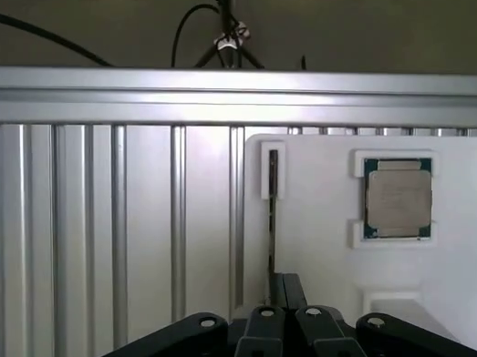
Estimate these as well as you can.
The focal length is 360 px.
Q: need width of the square silver CPU chip
Reply in plain English.
A: I'd estimate 4.2 centimeters.
Q: Compute the depth of the square silver CPU chip in camera coordinates. Reply in plain English.
A: About 22.7 centimeters from the camera.
